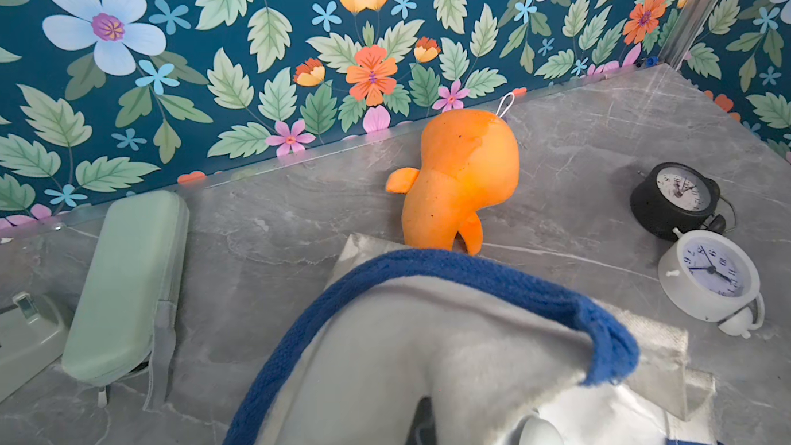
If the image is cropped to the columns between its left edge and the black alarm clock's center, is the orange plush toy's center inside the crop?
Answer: Yes.
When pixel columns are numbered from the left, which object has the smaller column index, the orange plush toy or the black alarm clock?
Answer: The orange plush toy.
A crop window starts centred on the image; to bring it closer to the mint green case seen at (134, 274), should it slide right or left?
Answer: Left.
